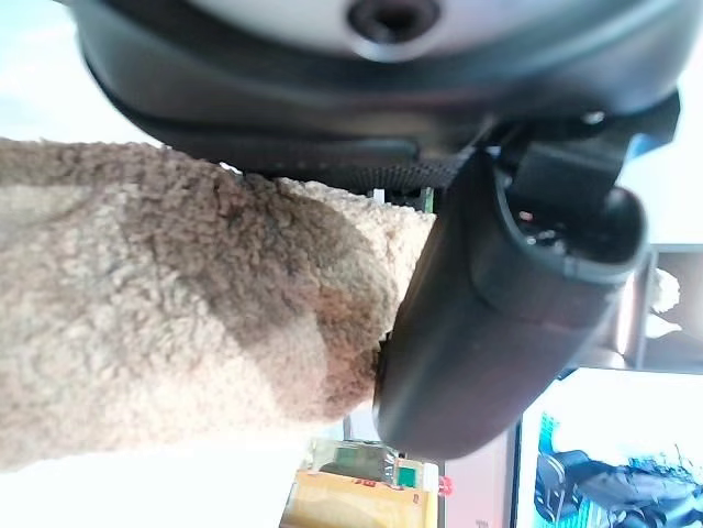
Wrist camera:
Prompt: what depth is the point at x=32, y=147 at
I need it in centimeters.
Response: 7 centimeters

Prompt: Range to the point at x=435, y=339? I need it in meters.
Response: 0.07 meters

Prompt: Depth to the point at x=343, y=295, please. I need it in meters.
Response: 0.09 meters

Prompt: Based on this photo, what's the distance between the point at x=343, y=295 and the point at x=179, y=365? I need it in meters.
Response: 0.04 meters

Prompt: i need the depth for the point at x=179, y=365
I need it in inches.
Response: 3 inches

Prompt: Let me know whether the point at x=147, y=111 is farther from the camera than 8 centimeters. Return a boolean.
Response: false

